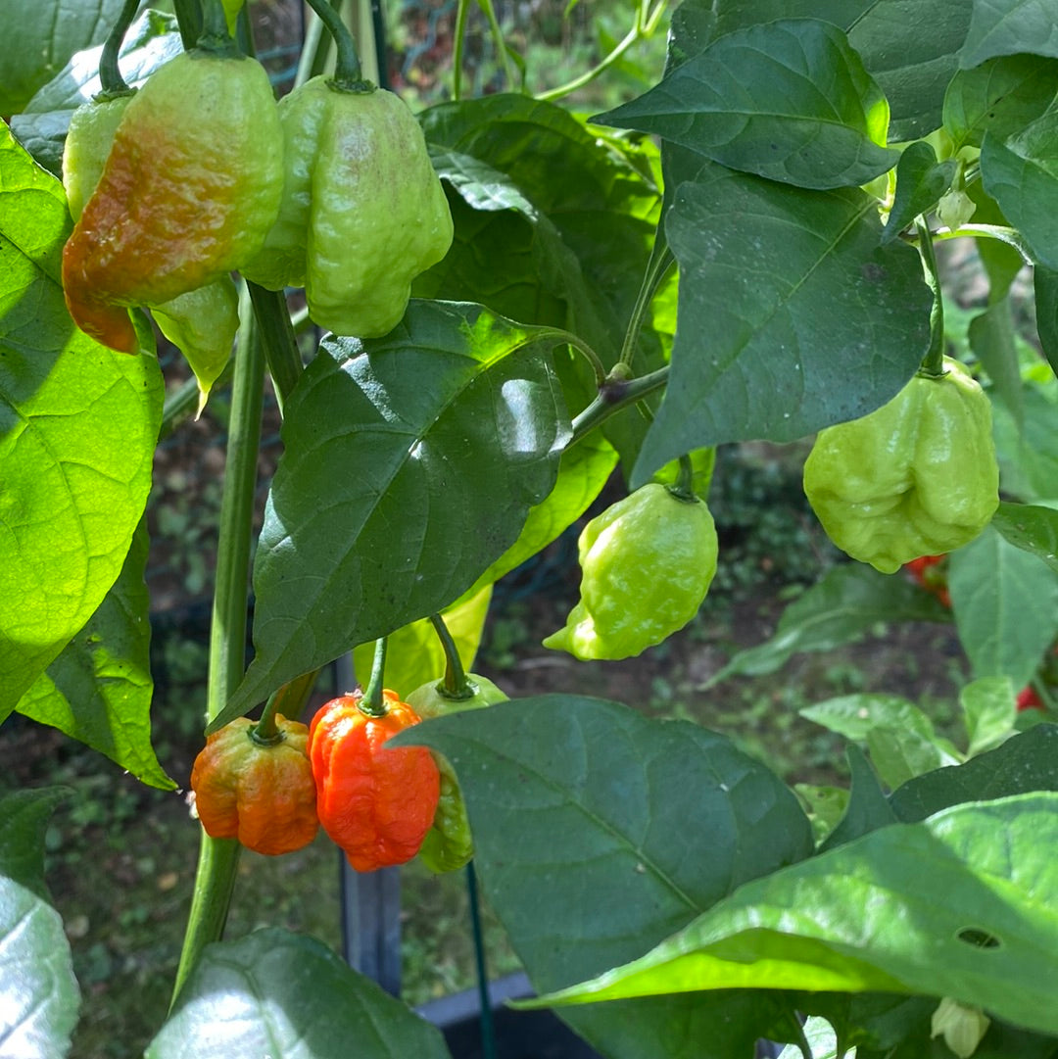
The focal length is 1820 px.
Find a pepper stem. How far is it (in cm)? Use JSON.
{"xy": [937, 313], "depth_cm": 35.6}
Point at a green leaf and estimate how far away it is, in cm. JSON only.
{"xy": [397, 482], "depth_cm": 34.5}
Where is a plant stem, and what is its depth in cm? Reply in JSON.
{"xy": [225, 626], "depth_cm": 40.6}
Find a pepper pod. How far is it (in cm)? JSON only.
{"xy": [177, 193], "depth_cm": 30.7}
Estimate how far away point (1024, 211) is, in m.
0.339
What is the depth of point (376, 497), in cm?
34.3
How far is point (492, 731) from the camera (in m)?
0.313
